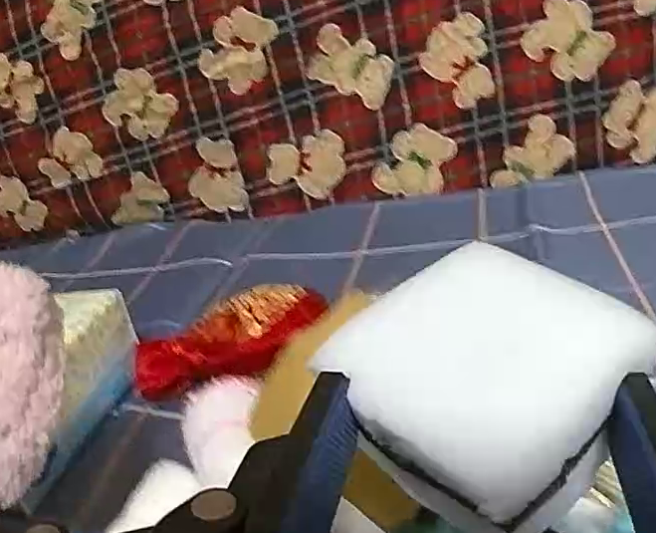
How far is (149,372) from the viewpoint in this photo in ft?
1.052

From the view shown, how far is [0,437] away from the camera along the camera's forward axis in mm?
150

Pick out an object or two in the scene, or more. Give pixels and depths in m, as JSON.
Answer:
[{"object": "white sponge block", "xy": [488, 389], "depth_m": 0.109}]

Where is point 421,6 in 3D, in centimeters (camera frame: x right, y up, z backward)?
(7.1, 21.5, -47.1)

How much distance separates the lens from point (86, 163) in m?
0.577

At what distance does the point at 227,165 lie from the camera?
56.4cm

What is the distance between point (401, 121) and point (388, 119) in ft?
0.038

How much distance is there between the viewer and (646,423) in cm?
9.1

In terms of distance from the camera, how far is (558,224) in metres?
0.418

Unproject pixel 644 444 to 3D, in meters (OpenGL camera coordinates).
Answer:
(0.050, -0.030, -0.088)

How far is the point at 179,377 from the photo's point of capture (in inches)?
12.62

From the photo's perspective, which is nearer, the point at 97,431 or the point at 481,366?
the point at 481,366

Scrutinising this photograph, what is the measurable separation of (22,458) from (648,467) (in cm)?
15.7

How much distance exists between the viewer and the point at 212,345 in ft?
1.024

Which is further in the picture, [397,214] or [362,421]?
[397,214]

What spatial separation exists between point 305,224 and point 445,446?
42.7 centimetres

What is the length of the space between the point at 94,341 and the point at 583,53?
0.426m

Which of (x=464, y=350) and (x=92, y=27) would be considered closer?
(x=464, y=350)
